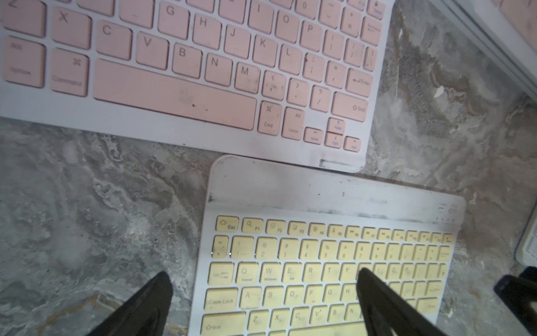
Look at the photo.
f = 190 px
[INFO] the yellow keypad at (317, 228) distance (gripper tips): 59 mm
